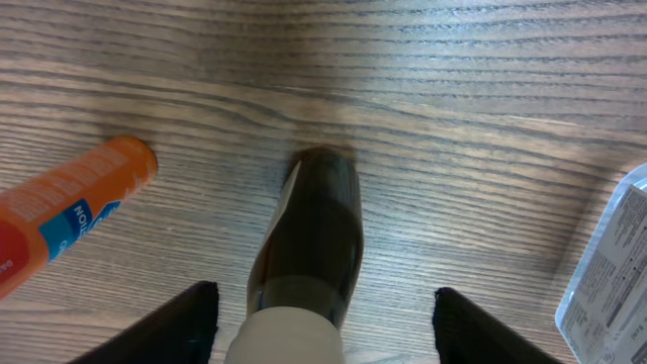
1. If the picture were flipped upside down, would the white cap at [288, 335] be below the orange tube at [53, 207]?
No
2. If the white cap at [288, 335] and the orange tube at [53, 207] are sorted by x with reverse=False, which ends up last, the orange tube at [53, 207] or the white cap at [288, 335]?
The white cap
3. As the camera sees it, on which side, left or right, is the white cap at [288, 335] free to be touched without a sideways swipe also catching the orange tube at [53, 207]?
Right
